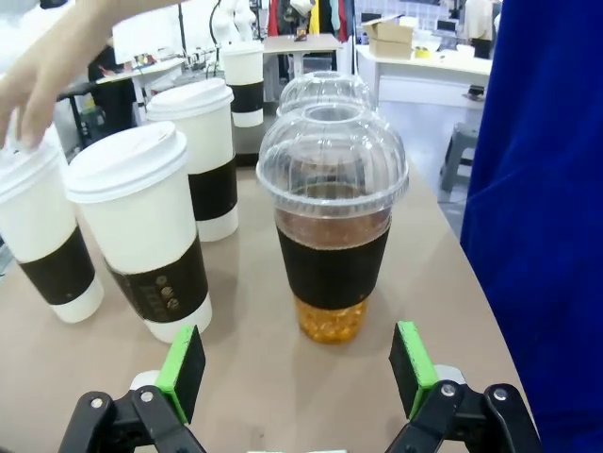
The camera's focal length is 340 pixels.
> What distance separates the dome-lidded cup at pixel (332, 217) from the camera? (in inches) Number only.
6.9
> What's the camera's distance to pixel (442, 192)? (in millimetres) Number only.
2107
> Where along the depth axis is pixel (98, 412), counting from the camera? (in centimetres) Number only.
7.6
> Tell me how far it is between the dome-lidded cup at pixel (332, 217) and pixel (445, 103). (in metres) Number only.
4.495
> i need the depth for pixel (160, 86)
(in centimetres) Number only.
231.7
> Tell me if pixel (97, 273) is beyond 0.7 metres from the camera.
no
